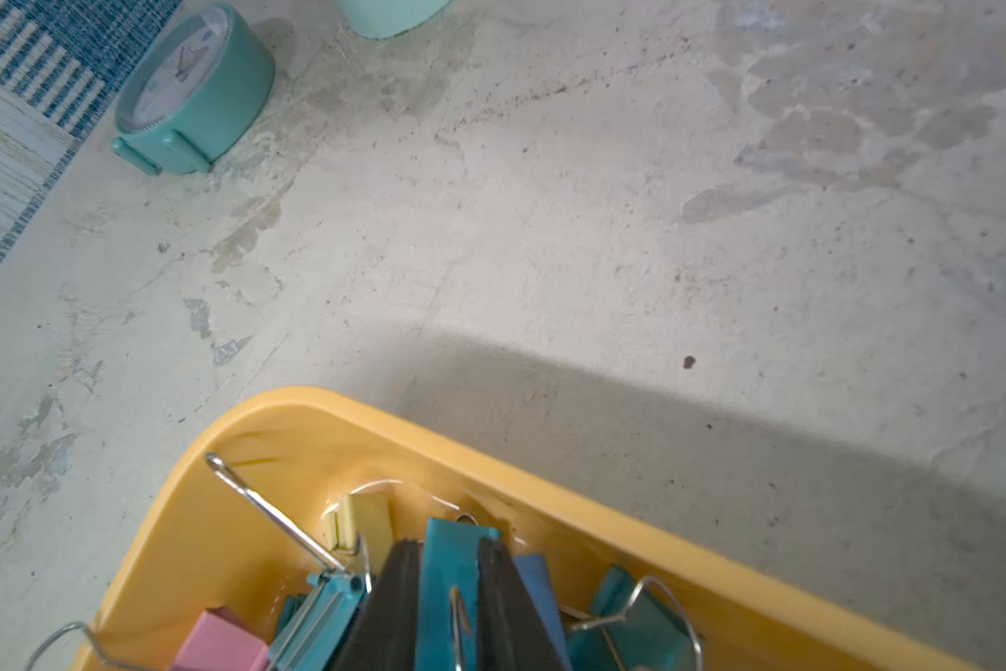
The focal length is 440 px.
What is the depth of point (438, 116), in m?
0.251
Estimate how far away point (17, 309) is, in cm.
37.7
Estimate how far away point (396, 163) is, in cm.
25.0
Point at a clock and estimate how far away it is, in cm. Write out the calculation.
Location: (195, 92)
Opposite edges: (132, 164), (251, 30)
Size in the image = sqrt((251 - 132)^2 + (164 - 30)^2) = 179 px
Actual size ≈ 13.3 cm
Depth = focal length * actual size / size in the image = 440 * 13.3 / 179 = 32.7 cm
